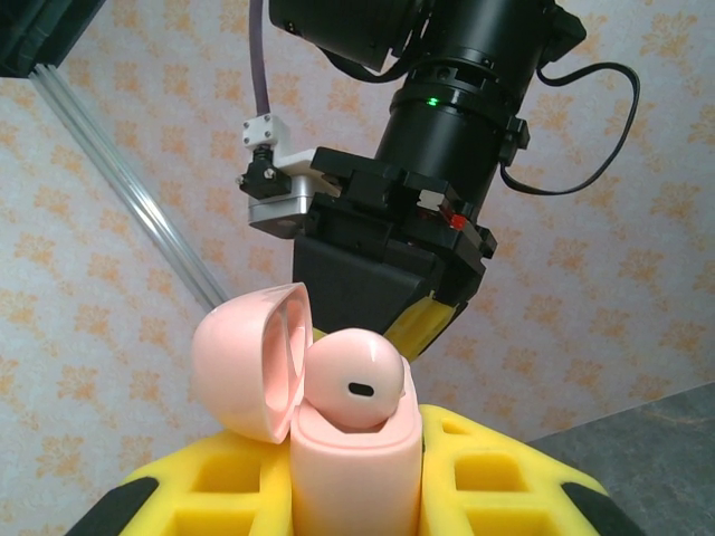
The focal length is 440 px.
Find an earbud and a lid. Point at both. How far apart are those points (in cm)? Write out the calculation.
Earbud: at (353, 365), depth ≈ 6.4 cm
Lid: at (251, 341), depth ≈ 6.2 cm
Difference across the image ≈ 1.5 cm
Depth difference = 6.4 - 6.2 = 0.2 cm
Total distance = √(difference across the image² + depth difference²) = √(1.5² + 0.2²) = 1.5 cm
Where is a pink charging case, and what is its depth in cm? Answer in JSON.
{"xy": [355, 479], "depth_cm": 5.8}
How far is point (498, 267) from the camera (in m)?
0.658
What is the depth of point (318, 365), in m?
0.066
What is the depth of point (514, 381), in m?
0.714
